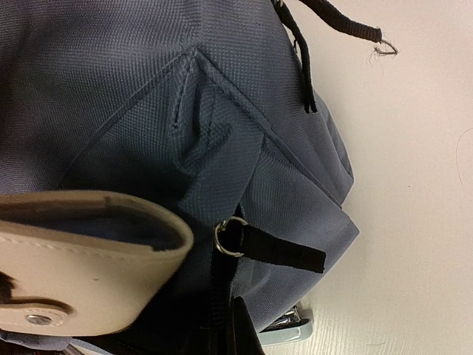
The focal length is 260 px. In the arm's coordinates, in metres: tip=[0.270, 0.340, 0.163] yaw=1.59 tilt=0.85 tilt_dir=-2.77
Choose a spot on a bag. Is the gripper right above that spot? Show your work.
Bag: pixel (179, 105)
Spot straight below the gripper: (253, 297)
Error right in the picture ≈ -0.001 m
Error up in the picture ≈ 0.063 m
Picture right, in the arm's axes = (cos(yaw), sin(yaw)) = (cos(1.59), sin(1.59)) = (-0.019, 1.000)
Picture up, in the arm's axes = (-sin(yaw), cos(yaw)) = (-1.000, -0.019)
Move = error right * picture right + error up * picture up = -0.001 * (-0.019, 1.000) + 0.063 * (-1.000, -0.019) = (-0.063, -0.002) m
Goal = tip + move = (0.270, 0.340) + (-0.063, -0.002) = (0.207, 0.338) m
Distance to move = sqrt((-0.063)^2 + (-0.002)^2) = 0.063 m
Lined up (within 0.02 m)? 0.063 >= 0.02, so no
